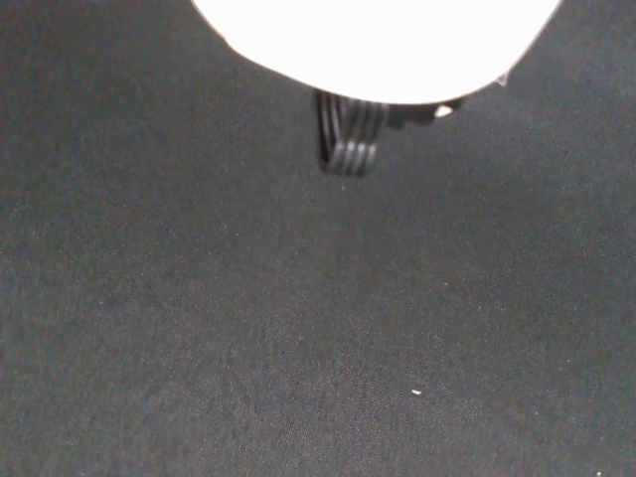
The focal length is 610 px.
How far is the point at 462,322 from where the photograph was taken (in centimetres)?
21.8

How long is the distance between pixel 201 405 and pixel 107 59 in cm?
12.3

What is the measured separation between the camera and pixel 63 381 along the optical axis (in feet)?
0.686

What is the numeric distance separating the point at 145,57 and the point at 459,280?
0.133 metres

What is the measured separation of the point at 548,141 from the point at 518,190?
0.79 inches

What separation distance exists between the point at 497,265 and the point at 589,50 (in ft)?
0.271

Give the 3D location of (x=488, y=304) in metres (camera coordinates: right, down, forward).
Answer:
(0.060, 0.023, 0.218)

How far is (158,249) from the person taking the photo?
210 mm

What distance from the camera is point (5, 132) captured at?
0.670 feet

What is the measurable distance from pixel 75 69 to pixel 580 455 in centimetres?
22.3

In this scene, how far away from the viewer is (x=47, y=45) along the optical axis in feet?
0.668

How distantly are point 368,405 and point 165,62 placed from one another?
5.45 inches

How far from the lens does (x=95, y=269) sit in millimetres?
208

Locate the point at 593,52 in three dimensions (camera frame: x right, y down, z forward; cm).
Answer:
(9.6, -6.6, 21.6)

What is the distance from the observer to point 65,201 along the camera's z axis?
0.207 m

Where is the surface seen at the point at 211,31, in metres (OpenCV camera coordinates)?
(-0.037, -0.070, 0.206)

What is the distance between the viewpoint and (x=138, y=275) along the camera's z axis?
210 millimetres

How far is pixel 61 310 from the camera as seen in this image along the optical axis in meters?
0.208
